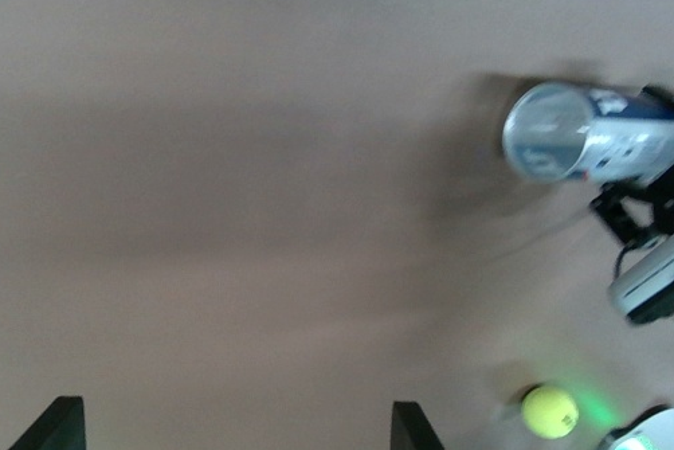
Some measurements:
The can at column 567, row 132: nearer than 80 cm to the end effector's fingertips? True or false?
True
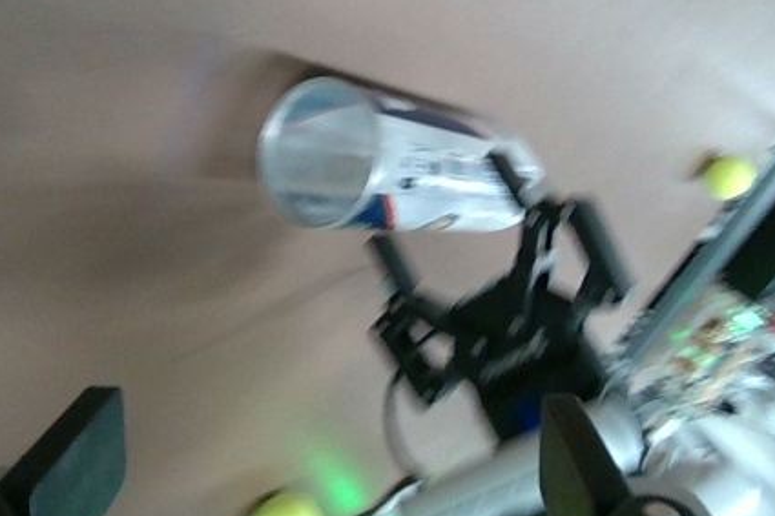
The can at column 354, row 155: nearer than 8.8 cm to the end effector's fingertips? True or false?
False
